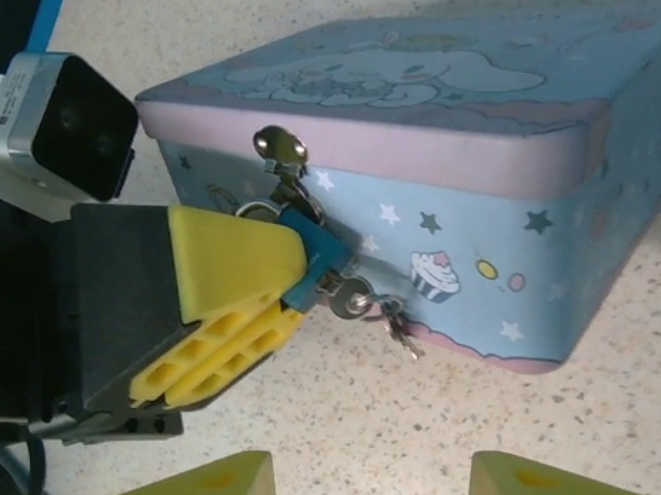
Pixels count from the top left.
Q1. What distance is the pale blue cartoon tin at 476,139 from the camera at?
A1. 12.8 centimetres

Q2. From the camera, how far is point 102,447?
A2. 42.4 centimetres

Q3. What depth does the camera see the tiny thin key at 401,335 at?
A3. 19.1 centimetres

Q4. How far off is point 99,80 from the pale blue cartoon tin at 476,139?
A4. 14.5 centimetres

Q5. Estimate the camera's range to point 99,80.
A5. 20.7 centimetres

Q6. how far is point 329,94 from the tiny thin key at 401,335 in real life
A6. 8.3 centimetres

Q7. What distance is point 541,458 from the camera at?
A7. 23.4 centimetres

